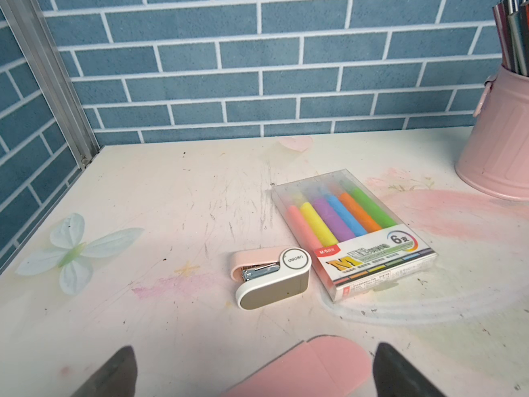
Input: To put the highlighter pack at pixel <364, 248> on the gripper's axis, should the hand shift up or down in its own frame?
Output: Down.
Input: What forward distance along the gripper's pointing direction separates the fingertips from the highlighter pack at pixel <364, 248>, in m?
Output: Roughly 0.134 m.
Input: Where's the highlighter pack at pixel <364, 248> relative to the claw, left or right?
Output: Right.
